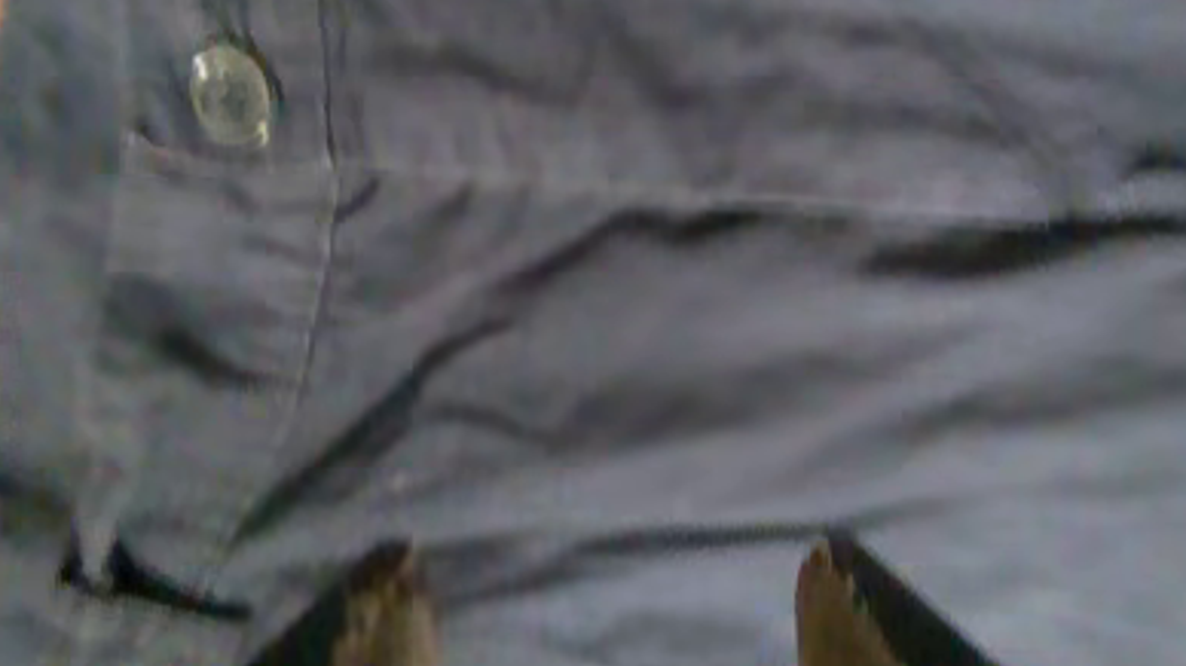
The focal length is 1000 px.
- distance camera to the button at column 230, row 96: 189 mm
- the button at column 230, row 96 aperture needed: 15 mm
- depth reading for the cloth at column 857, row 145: 202 mm
